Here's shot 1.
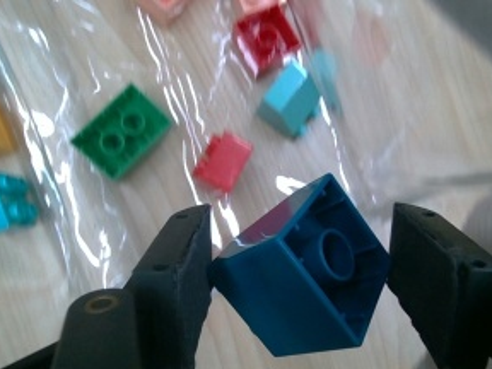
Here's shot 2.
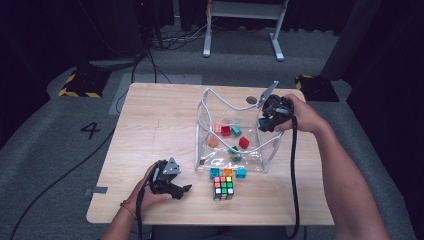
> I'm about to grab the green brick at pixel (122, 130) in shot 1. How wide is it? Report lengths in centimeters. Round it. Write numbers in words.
Three centimetres.
